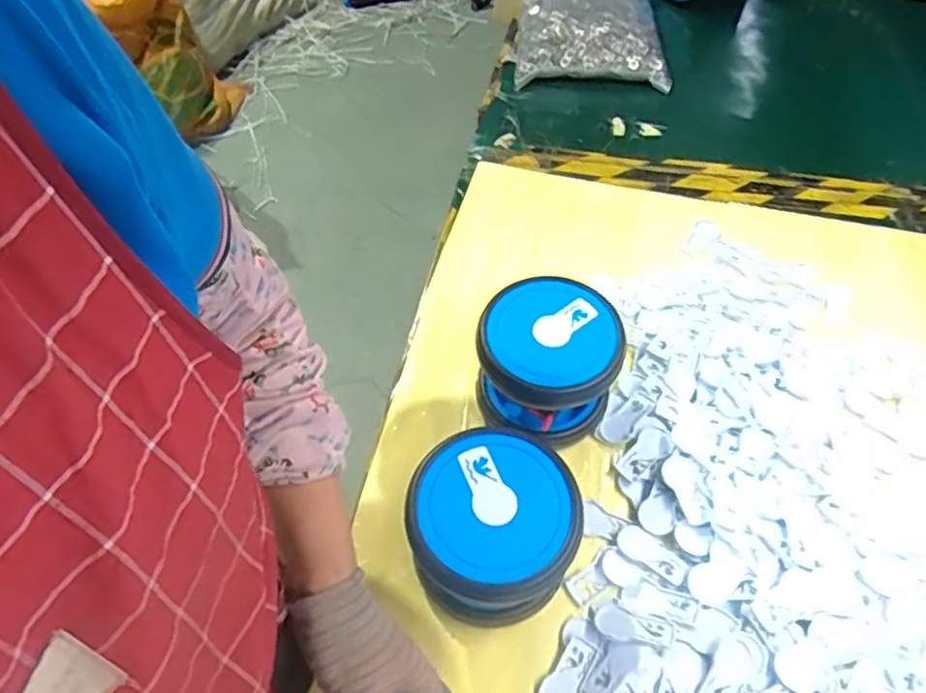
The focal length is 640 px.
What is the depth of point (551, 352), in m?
0.561
